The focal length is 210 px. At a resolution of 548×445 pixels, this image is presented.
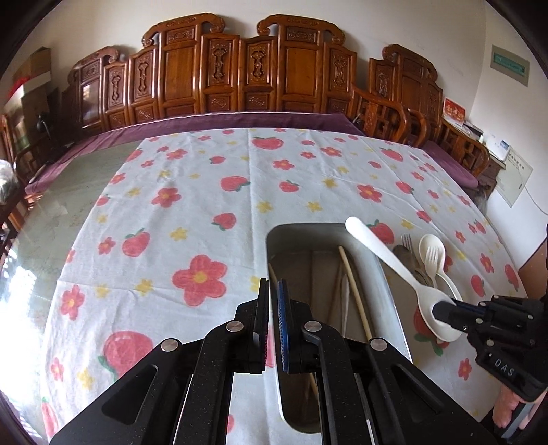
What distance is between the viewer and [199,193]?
1.145 ft

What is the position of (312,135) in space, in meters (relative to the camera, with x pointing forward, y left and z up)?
(0.556, -0.111, 0.281)

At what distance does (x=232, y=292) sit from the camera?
234 mm

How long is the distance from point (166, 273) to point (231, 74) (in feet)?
3.83

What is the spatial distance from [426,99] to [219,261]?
1733 millimetres

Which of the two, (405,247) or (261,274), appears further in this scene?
(405,247)

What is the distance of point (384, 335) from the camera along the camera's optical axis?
0.599 feet

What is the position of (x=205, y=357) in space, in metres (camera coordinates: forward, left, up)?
(0.060, 0.023, -0.043)

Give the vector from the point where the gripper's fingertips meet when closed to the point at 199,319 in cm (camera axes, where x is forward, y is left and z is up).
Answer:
(7.7, 8.1, -6.0)

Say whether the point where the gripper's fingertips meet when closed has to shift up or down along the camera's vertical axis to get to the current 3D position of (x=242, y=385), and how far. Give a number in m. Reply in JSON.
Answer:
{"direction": "down", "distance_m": 0.114}

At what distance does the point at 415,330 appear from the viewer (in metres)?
0.20

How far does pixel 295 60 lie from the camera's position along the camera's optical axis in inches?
35.48

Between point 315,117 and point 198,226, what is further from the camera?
point 315,117

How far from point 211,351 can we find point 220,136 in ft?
1.83

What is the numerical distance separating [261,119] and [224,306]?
0.96m

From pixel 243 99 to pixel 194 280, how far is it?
1136 mm

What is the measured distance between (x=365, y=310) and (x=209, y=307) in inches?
7.13

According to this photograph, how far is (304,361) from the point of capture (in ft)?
0.21

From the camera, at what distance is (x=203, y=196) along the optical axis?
34.4cm

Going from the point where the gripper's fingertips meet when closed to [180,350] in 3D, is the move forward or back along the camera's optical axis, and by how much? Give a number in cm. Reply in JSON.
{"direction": "back", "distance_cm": 6.7}

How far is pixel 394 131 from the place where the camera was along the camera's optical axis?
75.8cm

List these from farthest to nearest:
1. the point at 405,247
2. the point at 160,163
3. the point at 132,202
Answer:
1. the point at 160,163
2. the point at 132,202
3. the point at 405,247

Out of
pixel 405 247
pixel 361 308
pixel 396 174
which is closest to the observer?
pixel 361 308

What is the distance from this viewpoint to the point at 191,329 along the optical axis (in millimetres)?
198

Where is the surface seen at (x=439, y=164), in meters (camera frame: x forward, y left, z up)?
(0.790, -0.855, 0.354)

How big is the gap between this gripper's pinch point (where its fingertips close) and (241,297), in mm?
114

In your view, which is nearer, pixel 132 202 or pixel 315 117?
pixel 132 202
